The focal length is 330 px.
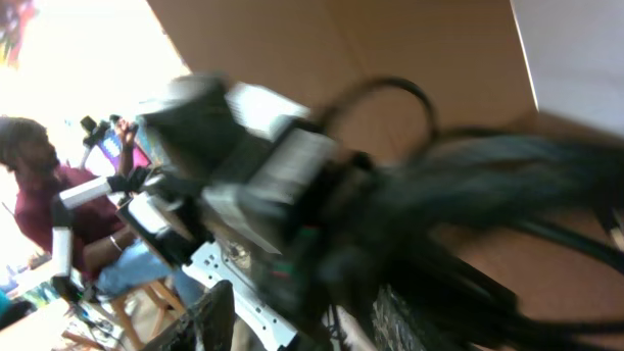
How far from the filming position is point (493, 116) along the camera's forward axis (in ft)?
3.143

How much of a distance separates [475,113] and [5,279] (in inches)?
110.36

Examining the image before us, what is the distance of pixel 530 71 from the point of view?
0.920 metres

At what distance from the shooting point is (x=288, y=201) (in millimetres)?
112

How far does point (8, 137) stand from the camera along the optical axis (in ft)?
5.336

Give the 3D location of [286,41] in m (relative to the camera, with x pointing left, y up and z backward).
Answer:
(0.064, 0.337, -0.831)

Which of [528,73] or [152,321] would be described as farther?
[152,321]

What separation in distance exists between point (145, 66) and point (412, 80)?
2.052m

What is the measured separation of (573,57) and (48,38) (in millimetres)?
2796

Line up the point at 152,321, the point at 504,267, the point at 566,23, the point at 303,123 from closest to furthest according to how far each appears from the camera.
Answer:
1. the point at 303,123
2. the point at 504,267
3. the point at 566,23
4. the point at 152,321

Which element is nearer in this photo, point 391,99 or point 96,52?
point 391,99

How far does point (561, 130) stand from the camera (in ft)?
2.778

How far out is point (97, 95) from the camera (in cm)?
232.0

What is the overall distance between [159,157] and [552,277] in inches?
25.19

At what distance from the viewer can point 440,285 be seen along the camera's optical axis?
0.452 ft

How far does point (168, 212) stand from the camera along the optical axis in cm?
26.4

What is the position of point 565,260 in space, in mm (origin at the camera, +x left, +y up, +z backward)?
(-436, -147, -571)

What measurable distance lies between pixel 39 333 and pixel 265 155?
1870mm

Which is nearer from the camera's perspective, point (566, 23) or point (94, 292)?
point (566, 23)

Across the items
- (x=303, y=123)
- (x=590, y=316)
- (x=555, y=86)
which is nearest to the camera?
(x=303, y=123)

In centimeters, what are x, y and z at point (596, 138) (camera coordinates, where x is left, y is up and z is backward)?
(-65.5, 8.6, -76.5)

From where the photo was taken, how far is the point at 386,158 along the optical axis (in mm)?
980

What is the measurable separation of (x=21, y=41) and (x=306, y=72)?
236.4 cm
